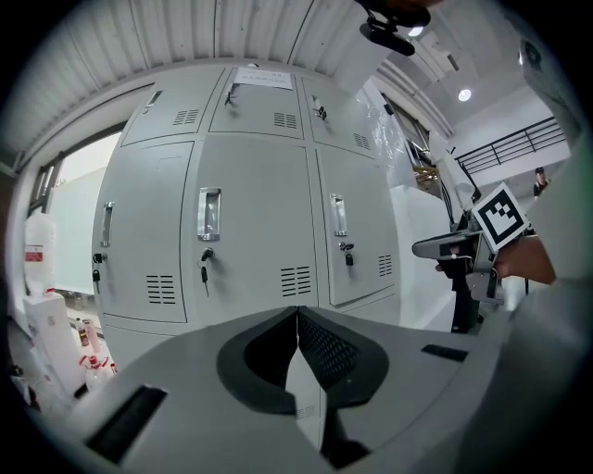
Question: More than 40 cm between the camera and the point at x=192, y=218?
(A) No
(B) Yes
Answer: A

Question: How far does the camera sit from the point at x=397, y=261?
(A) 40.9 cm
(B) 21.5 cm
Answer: A

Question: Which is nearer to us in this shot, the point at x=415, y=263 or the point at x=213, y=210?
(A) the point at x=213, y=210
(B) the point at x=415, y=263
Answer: A

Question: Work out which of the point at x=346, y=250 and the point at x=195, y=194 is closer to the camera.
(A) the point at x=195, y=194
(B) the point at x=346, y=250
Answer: A

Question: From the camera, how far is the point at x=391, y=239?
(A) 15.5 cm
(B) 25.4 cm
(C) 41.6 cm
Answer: C

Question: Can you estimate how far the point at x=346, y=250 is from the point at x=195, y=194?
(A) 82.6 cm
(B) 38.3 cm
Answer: B

